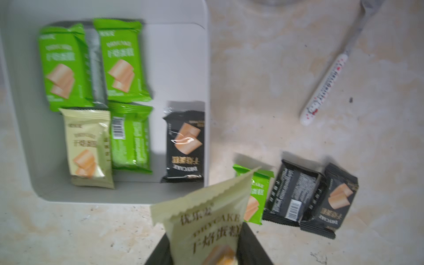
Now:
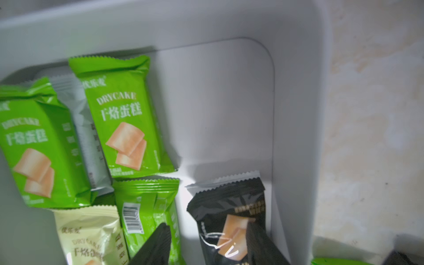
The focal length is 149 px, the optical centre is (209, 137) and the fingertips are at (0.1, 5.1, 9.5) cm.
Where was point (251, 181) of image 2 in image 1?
[199, 111]
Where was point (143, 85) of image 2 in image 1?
[136, 38]
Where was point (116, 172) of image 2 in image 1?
[111, 92]
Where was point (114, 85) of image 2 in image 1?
[119, 36]
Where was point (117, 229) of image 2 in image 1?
[107, 132]
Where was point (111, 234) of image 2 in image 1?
[103, 131]
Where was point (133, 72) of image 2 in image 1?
[131, 30]
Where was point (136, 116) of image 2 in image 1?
[130, 56]
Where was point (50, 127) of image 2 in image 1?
[78, 52]
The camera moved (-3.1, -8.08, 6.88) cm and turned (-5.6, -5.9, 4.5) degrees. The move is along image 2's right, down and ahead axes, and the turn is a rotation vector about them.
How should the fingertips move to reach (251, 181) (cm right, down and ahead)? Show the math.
Same point in image 1: (199, 111)
Lens distortion: small
Corrected for the turn = (199, 111) rotated by (5.6, 5.9, -4.5) degrees = (212, 96)
Shift in y = 96 - 181 = -85 px
Pixels from centre = 96 - 137 = -41 px
Depth = (focal length * move down - pixels from centre * move ahead) / shift = (149 * (-8.08) - (-41) * 6.88) / (-85) = (-1203.92 - (-282.08)) / (-85) = -921.84 / (-85) = 10.8 cm
Right of the camera ~ 3.1 cm
Down from the camera ~ 3.0 cm
Offset = (right, down, depth) - fingertips = (3.1, 3.0, 10.8) - (0.1, 5.1, 9.5) = (3.0, -2.1, 1.3) cm
Between the fingers? no
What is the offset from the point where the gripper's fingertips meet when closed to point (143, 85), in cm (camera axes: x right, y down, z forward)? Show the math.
Same point in image 1: (136, 38)
Lens distortion: small, but non-square pixels can throw off triangulation
Estimated depth ~ 9.0 cm
Right of the camera ~ -4.0 cm
Down from the camera ~ -2.9 cm
Offset = (right, down, depth) - fingertips = (-4.0, -2.9, 9.0) - (0.1, 5.1, 9.5) = (-4.1, -8.0, -0.5) cm
Between the fingers? no
